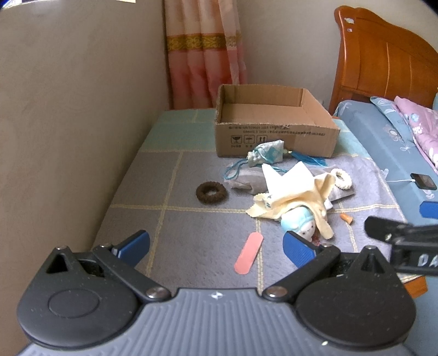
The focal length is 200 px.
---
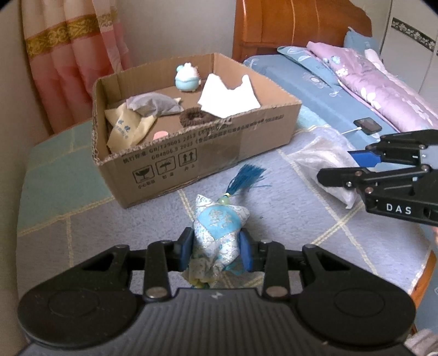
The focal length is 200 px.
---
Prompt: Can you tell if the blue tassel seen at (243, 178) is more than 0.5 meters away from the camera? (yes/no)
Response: No

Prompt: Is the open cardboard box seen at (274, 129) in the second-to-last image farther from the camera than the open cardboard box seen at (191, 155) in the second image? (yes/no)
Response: Yes

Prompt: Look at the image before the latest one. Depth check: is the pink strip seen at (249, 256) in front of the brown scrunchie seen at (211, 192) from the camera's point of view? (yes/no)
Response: Yes

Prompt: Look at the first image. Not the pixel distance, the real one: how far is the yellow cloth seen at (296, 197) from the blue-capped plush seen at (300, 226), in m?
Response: 0.040 meters

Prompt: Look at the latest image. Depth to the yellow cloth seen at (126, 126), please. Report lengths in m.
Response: 0.249 meters

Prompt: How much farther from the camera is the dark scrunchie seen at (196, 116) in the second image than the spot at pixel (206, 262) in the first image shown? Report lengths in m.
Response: 0.040 meters

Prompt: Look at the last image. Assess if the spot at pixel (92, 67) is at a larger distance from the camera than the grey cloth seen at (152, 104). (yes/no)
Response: Yes

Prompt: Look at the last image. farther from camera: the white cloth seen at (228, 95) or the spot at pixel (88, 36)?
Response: The spot at pixel (88, 36)

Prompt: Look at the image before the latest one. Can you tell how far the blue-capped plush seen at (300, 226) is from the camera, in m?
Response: 0.242 meters

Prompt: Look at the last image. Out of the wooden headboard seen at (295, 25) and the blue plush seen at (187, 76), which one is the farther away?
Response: The wooden headboard

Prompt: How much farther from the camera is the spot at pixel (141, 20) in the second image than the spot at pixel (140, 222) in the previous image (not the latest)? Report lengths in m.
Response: 0.375 meters

